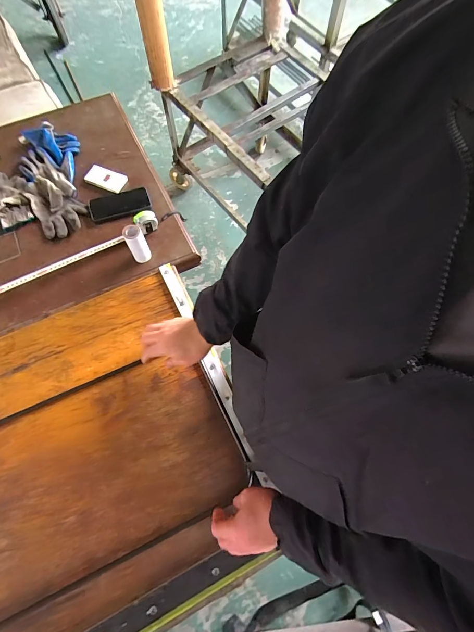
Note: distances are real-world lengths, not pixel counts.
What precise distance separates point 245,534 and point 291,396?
312 millimetres

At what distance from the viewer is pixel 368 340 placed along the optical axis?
22.5 cm

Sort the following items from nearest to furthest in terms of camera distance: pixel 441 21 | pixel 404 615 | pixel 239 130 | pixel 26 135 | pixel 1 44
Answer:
1. pixel 441 21
2. pixel 404 615
3. pixel 26 135
4. pixel 239 130
5. pixel 1 44

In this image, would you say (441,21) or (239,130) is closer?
(441,21)

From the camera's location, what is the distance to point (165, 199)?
0.872 metres

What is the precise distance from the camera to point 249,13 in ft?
6.730

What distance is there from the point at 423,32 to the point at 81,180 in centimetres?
89.2

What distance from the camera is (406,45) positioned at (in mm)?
196

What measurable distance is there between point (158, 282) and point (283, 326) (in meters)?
0.511

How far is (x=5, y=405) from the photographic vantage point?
664mm

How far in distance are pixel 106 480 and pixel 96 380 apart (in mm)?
203

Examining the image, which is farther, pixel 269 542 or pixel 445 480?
pixel 269 542

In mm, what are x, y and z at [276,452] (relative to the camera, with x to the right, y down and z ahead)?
(50, 169, 389)

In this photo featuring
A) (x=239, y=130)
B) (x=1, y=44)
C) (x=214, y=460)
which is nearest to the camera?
(x=214, y=460)

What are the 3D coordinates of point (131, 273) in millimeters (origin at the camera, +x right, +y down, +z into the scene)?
(-261, -105, 774)

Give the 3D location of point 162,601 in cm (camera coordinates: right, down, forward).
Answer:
(-13.0, 49.6, 54.3)

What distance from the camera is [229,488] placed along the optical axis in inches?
24.26

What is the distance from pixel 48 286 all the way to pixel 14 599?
1.984 feet

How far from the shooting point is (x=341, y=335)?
248mm

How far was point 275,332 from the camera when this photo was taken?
1.104 ft

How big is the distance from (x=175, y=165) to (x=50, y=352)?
134.3cm

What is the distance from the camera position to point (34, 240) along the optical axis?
0.798 m
